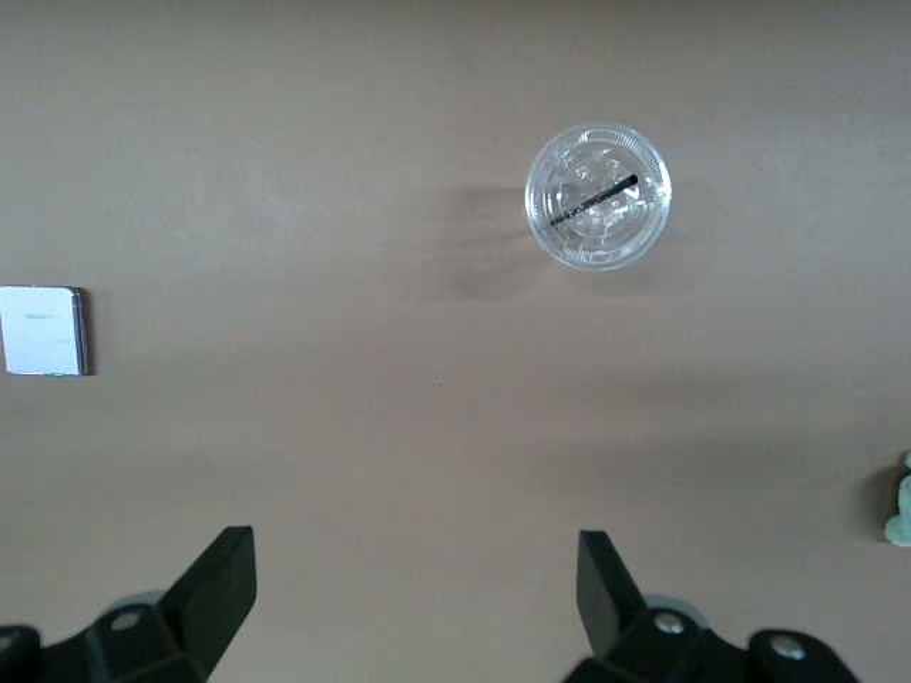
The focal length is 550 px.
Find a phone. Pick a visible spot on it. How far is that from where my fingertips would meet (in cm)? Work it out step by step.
Where the fingertips would meet: pixel (422, 544), depth ≈ 16.4 cm
Phone: pixel (41, 330), depth ≈ 52.7 cm
Forward = object depth − fingertip depth = 52.7 − 16.4 = 36.3 cm
Right of the fingertips ≈ -39.2 cm
Down from the fingertips ≈ -7.2 cm
Distance = √(forward² + right² + down²) = √(36.3² + (-39.2)² + (-7.2)²) = 53.9 cm
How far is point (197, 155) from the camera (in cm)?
51.3
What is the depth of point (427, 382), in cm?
53.8
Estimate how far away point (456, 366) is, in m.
0.535
